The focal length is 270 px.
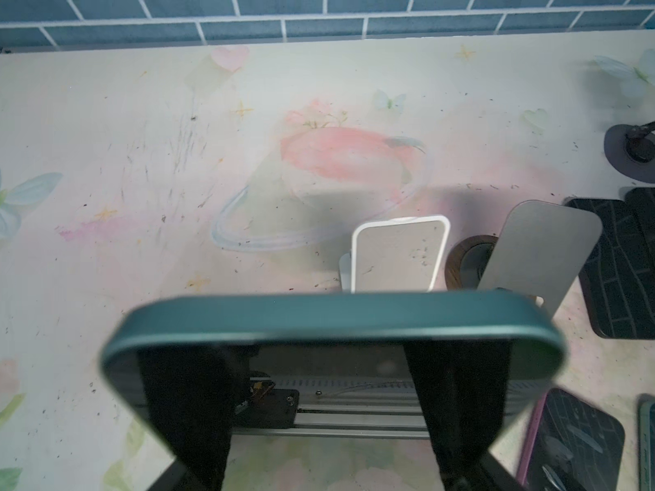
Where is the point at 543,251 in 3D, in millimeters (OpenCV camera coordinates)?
(169, 5, 210)

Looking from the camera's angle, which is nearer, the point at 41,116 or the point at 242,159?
the point at 242,159

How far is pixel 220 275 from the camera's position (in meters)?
0.283

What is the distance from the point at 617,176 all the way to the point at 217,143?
0.490m

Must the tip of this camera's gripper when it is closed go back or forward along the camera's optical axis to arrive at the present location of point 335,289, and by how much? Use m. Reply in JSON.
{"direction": "forward", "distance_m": 0.186}

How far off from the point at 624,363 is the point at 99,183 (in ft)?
1.903

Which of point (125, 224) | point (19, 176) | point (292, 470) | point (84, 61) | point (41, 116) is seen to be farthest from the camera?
point (84, 61)

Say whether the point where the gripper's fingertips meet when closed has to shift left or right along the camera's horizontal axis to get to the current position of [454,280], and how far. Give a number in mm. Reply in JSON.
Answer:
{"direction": "right", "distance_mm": 127}

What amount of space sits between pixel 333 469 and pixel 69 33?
2.036ft

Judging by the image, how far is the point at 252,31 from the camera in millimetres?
430

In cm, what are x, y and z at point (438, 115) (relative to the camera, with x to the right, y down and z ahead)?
(14.4, -15.6, 36.3)

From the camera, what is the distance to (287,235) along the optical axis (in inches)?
11.79

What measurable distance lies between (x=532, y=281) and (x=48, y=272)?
454mm

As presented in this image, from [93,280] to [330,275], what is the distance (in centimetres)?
24.0

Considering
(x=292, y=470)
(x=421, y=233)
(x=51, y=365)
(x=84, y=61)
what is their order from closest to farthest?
(x=421, y=233), (x=292, y=470), (x=51, y=365), (x=84, y=61)

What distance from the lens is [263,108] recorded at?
364 millimetres

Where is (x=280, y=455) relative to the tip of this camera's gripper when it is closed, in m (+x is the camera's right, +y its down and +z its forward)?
(-0.041, 0.109, 0.131)

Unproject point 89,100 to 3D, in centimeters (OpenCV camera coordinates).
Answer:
(-30.0, -17.1, 36.7)

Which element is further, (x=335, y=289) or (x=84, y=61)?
(x=84, y=61)

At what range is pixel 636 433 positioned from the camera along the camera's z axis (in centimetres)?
23.5

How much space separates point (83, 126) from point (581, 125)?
63.0cm

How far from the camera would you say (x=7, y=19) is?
39.9 centimetres

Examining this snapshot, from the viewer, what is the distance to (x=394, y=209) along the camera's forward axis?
1.024ft

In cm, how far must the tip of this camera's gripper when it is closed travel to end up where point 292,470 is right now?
17.7

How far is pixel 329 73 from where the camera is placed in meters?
0.387

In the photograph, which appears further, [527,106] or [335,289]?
[527,106]

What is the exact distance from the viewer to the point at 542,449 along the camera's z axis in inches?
8.81
